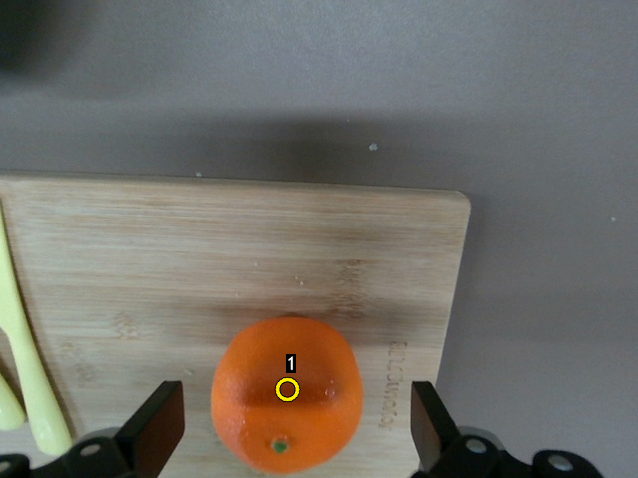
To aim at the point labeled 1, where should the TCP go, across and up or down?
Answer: Needs 5 millimetres to the left and 2 millimetres down to point at the point labeled 1.
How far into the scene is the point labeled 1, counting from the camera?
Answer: Estimated at 167 millimetres.
